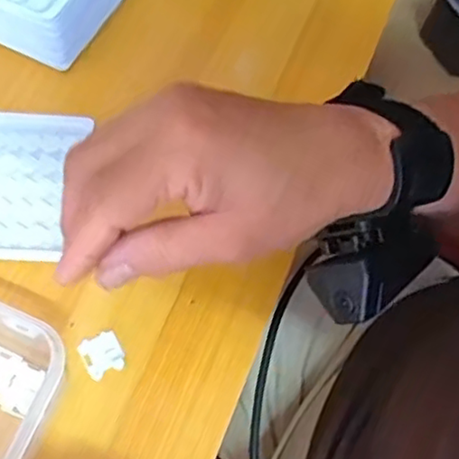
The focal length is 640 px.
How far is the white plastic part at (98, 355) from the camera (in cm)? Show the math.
Edges: (101, 332), (120, 370)
Physical span ≈ 2.2 cm
Span in pixels = sqrt((120 - 101)^2 + (370 - 332)^2) = 42 px
Distance = focal length * physical span / span in pixels = 640 * 2.2 / 42 = 33.5 cm
